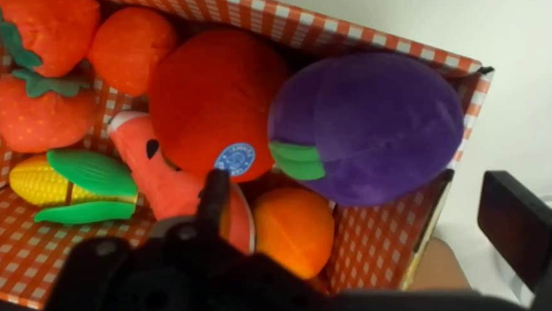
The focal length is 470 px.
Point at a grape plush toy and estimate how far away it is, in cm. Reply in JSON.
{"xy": [372, 128], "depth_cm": 17.8}
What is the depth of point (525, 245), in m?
0.13
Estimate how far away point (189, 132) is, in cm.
23.0
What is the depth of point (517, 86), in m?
0.29
